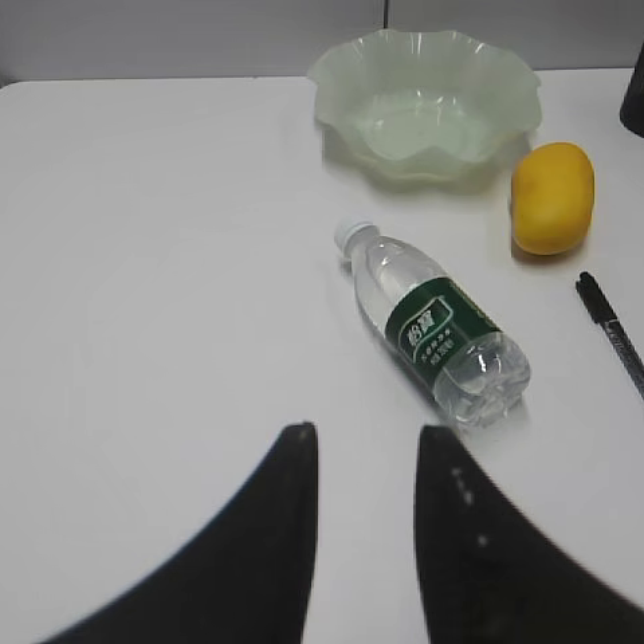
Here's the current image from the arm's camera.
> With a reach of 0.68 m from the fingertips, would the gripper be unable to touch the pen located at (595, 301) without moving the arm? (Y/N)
N
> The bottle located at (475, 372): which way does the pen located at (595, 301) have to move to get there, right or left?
left
